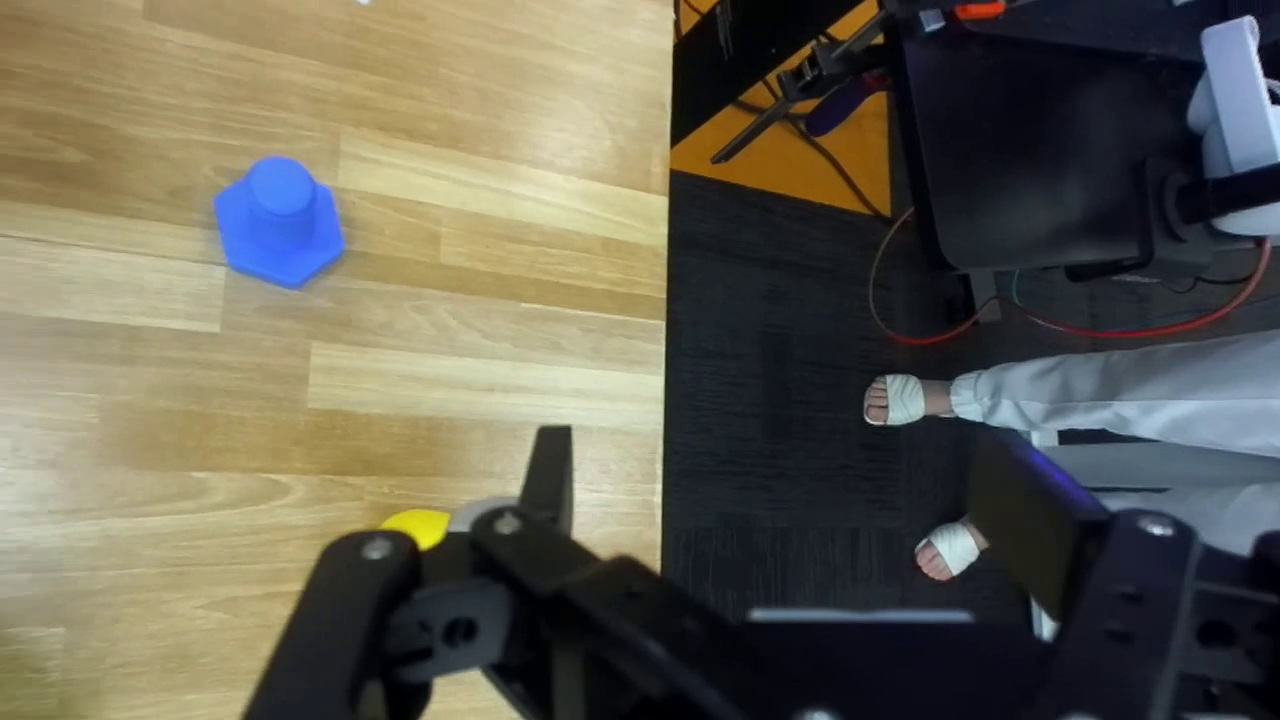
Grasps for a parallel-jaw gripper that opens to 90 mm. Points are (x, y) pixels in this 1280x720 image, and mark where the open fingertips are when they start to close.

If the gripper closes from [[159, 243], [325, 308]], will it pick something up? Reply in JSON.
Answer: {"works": false, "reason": "misses"}

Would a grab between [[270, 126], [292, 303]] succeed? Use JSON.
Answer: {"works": true}

